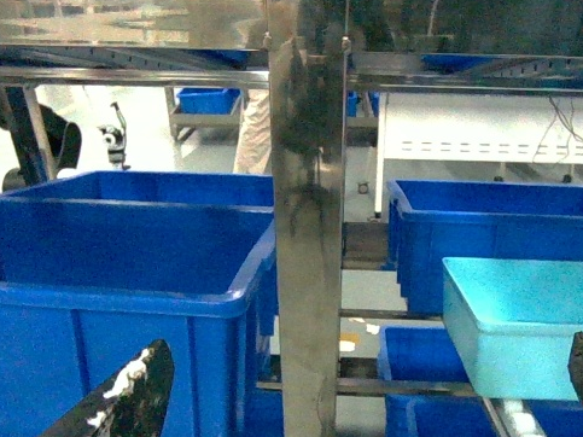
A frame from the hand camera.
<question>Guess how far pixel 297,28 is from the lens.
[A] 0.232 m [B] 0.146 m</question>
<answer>[A] 0.232 m</answer>
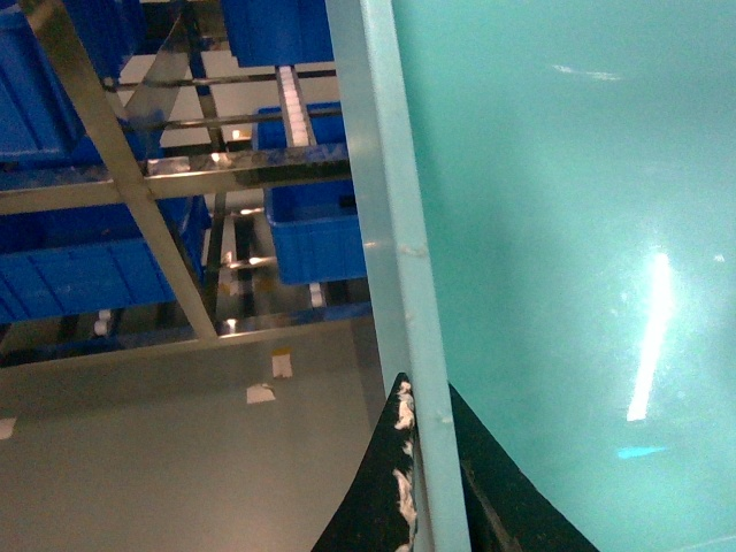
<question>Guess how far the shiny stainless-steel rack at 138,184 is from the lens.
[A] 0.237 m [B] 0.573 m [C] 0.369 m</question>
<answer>[B] 0.573 m</answer>
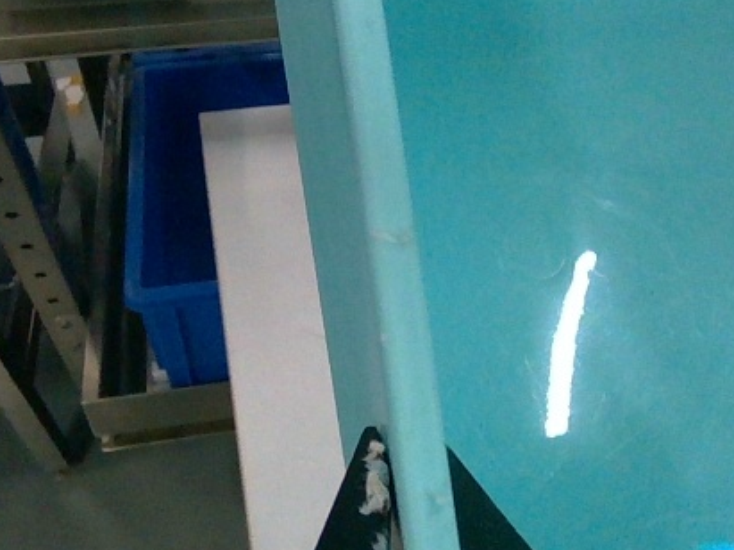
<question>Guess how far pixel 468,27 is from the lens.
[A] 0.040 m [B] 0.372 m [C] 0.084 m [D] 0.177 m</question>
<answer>[D] 0.177 m</answer>
